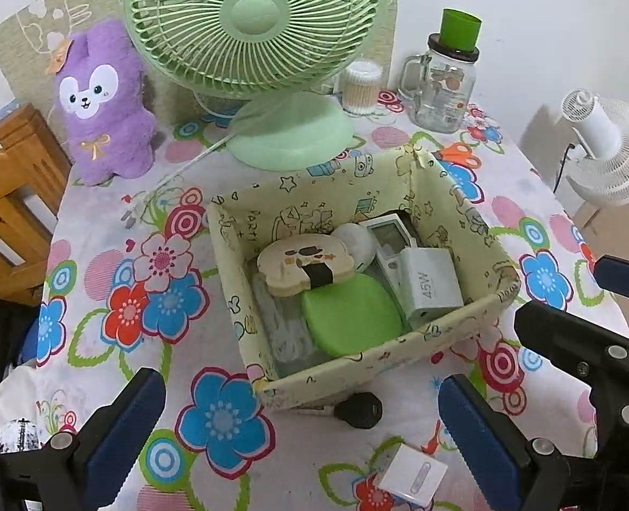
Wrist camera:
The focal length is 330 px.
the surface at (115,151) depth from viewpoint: 34.9 cm
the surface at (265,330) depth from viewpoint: 26.2 cm
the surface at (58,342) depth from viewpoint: 26.7 cm
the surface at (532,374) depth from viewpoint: 25.6 cm
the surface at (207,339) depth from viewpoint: 27.7 cm
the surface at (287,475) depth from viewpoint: 21.7 cm
